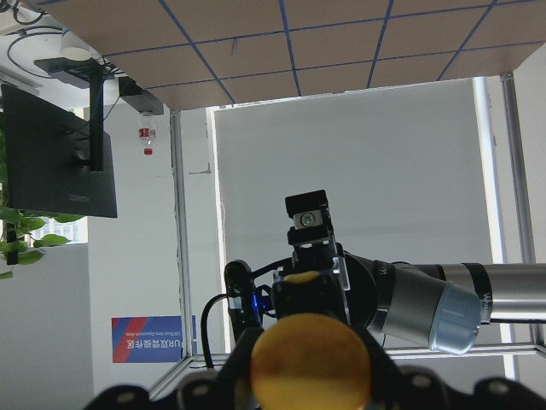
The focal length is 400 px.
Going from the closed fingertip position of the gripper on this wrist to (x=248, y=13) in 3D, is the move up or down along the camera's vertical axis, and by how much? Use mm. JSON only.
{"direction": "up", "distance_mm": 484}

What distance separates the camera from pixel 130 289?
2570 millimetres

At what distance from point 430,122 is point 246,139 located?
1.156 metres

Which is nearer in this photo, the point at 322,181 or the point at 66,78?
the point at 66,78

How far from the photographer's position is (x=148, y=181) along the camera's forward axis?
8.472 feet

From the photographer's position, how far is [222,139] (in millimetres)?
2617

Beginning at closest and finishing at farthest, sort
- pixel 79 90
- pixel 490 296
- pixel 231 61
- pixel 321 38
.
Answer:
pixel 490 296, pixel 321 38, pixel 231 61, pixel 79 90

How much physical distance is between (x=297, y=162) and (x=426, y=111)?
2.789 ft

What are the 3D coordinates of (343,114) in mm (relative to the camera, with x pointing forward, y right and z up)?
(2510, 438, 579)

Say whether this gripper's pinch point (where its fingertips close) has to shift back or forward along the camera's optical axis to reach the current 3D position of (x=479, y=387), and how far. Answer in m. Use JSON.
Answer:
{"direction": "back", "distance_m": 0.055}

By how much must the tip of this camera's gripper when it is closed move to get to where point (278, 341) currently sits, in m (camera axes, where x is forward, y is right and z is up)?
(-0.025, -0.011, 0.012)

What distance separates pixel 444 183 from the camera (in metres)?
2.409

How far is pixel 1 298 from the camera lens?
2.756m

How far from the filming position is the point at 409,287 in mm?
438

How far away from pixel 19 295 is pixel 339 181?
232.8 cm

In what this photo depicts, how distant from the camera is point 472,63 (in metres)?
1.255

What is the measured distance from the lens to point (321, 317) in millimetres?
145

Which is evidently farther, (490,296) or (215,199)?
(215,199)

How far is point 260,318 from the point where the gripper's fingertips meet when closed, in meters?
0.192

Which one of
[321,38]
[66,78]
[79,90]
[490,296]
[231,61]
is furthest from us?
[79,90]

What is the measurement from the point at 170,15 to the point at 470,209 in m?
2.122

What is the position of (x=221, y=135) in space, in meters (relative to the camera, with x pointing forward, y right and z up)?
(2.619, -0.349, 0.469)

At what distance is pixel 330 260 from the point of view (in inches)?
11.08

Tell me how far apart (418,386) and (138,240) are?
8.660 feet

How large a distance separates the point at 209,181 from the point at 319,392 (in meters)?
2.501

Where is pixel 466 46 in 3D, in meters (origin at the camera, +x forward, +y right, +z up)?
(1.126, 0.547, 0.455)
